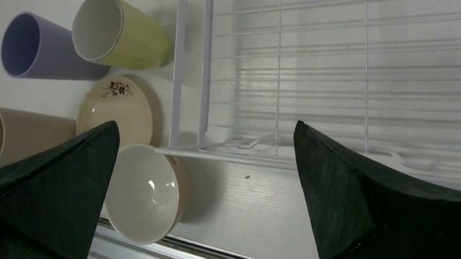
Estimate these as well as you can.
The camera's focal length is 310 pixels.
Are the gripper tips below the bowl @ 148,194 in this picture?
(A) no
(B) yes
(A) no

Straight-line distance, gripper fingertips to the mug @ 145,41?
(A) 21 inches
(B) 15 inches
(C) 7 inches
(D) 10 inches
(D) 10 inches

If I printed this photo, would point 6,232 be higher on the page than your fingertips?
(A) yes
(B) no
(B) no

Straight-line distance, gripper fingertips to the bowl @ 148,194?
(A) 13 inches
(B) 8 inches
(A) 13 inches

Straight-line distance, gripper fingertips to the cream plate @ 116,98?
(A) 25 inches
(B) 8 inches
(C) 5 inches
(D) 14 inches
(D) 14 inches

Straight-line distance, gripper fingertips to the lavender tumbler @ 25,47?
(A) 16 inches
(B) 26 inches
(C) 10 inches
(A) 16 inches

